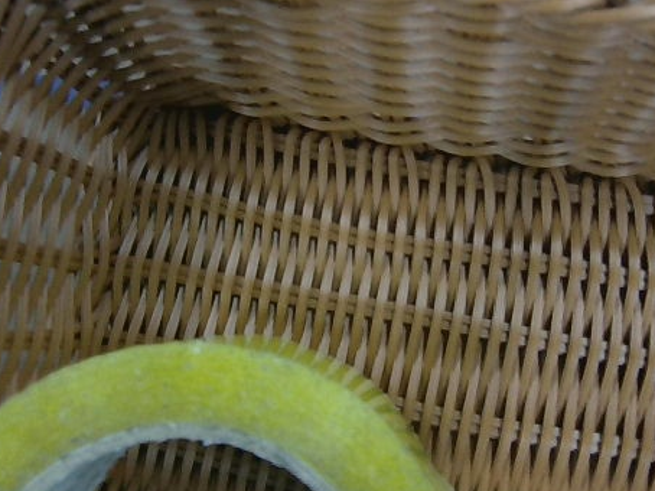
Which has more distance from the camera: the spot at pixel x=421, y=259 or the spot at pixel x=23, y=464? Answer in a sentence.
Depth comparison of the spot at pixel x=23, y=464 and the spot at pixel x=421, y=259: the farther is the spot at pixel x=421, y=259.
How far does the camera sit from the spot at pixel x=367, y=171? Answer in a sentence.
Relative to the camera, the spot at pixel x=367, y=171 sits at a depth of 19.7cm.
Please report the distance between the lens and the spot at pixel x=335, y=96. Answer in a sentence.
The range from the camera to the spot at pixel x=335, y=96 is 18.3cm.
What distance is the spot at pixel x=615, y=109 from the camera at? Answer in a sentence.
The photo places the spot at pixel x=615, y=109 at a depth of 16.3cm.
